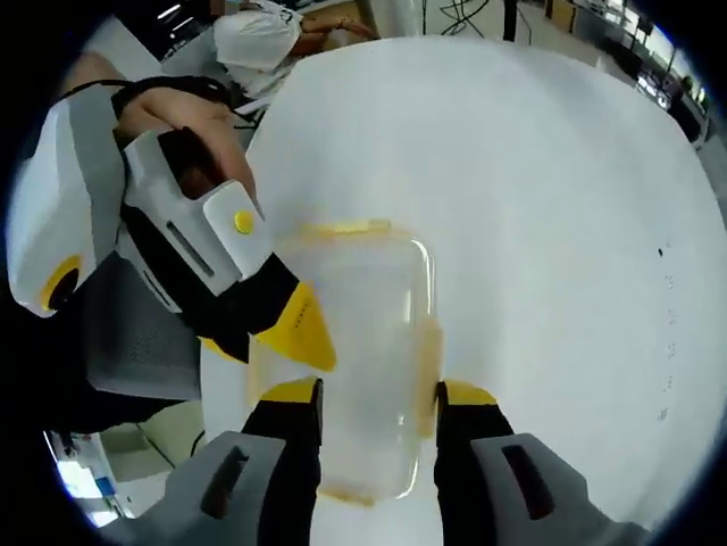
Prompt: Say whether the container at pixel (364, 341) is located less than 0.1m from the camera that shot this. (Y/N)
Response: N

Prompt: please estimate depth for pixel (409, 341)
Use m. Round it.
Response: Depth: 0.19m.

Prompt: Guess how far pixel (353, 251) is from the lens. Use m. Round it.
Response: Roughly 0.22m.

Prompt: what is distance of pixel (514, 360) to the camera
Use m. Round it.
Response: 0.16m.

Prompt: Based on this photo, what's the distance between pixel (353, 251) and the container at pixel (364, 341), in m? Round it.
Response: About 0.08m apart.

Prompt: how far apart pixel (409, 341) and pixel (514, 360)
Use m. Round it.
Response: 0.09m

